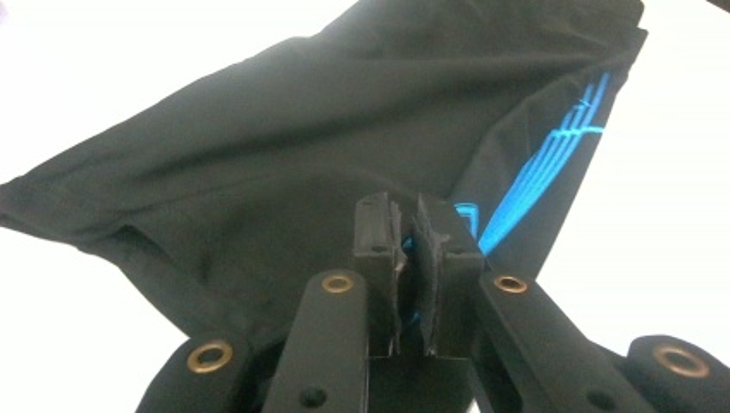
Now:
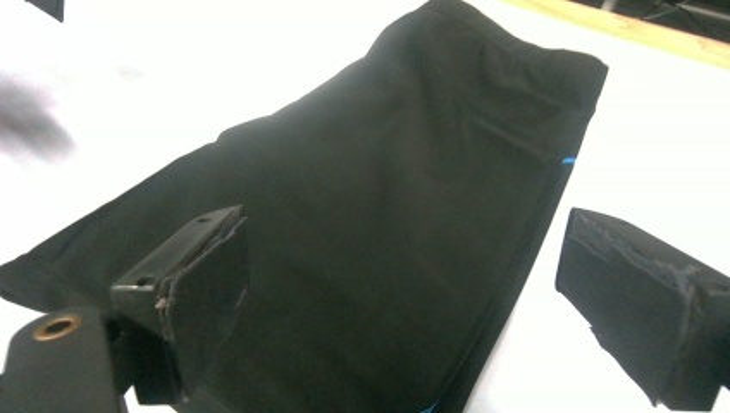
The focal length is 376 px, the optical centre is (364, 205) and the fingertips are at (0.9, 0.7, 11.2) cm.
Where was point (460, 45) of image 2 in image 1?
out of view
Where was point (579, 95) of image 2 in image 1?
[625, 33]
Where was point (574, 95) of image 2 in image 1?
[620, 33]
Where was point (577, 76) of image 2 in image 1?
[625, 12]
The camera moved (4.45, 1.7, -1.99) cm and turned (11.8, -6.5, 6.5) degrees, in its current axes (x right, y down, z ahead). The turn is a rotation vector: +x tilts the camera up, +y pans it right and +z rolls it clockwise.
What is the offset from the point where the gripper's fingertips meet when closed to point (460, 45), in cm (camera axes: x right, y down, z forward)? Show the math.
Same point in image 1: out of view, so can't triangulate
Depth by eye ≈ 31.3 cm
Right of the camera ≈ 8.1 cm
Down from the camera ≈ -13.5 cm
From the fingertips = (right, down, depth) − fingertips = (8.1, -13.5, 31.3) − (0.9, 0.7, 11.2) = (7.2, -14.2, 20.1) cm
Would closing now pinch that exact spot? no
